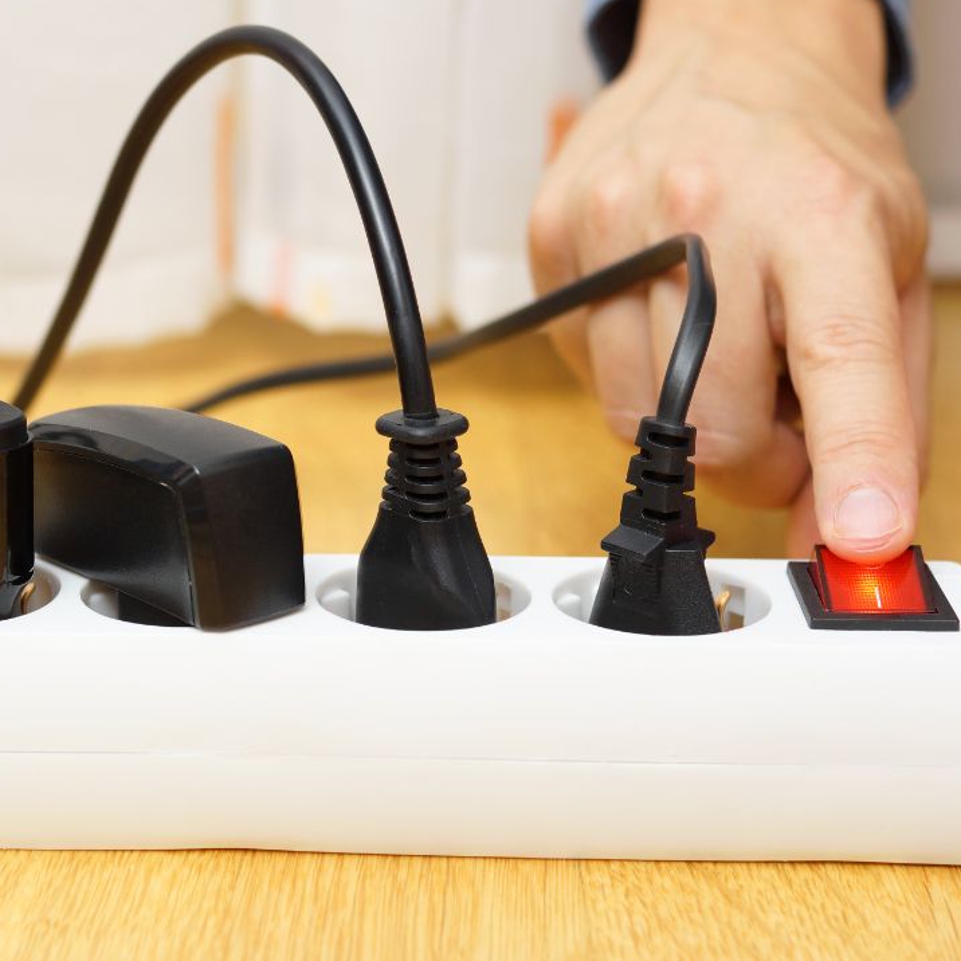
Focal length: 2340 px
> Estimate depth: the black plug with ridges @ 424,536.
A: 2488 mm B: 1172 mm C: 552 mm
C
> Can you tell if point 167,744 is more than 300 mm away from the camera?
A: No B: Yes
B
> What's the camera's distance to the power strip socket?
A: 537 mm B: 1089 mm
A
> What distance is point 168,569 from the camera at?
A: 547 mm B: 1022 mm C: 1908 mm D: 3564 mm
A
